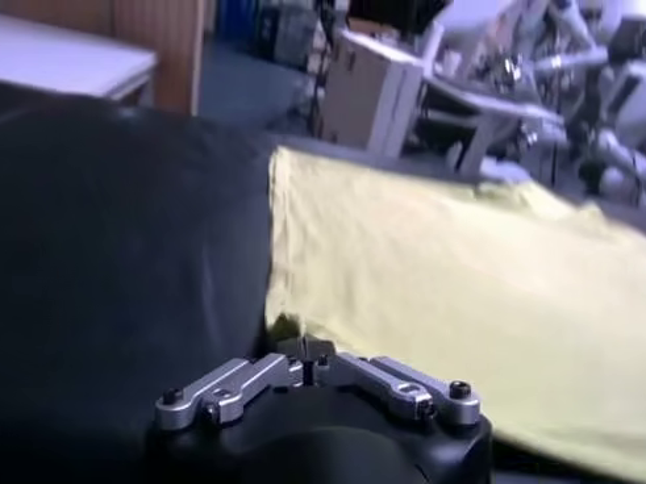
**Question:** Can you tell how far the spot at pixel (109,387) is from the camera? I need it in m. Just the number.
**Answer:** 0.244

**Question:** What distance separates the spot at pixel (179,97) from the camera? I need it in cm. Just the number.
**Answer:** 117.2

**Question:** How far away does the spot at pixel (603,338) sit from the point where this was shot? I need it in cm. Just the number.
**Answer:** 41.9

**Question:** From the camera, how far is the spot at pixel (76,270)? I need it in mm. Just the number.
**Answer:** 319

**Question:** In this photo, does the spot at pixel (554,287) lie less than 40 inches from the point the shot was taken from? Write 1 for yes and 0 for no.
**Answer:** 1

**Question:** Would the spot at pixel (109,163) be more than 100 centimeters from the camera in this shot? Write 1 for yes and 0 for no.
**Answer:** 0

